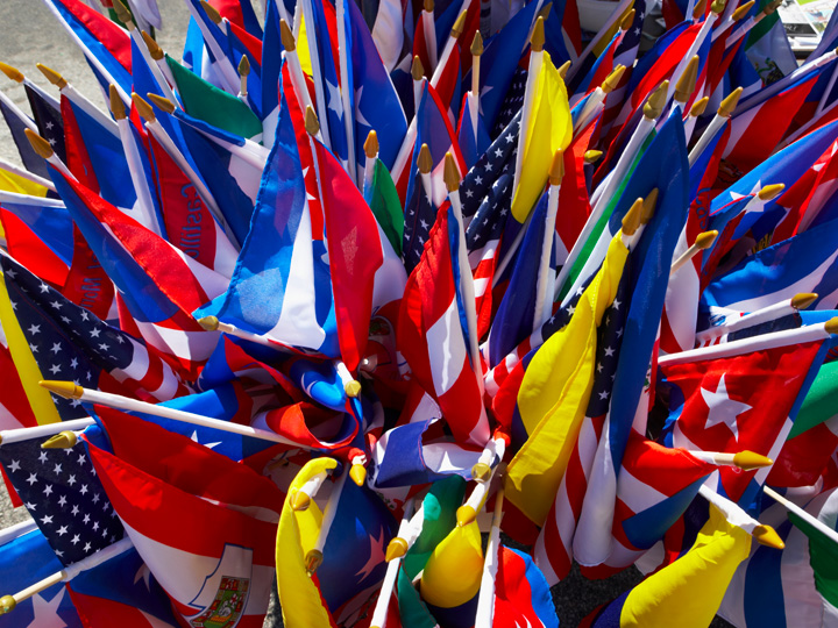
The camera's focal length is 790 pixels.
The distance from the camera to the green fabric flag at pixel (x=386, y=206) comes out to eighty centimetres.
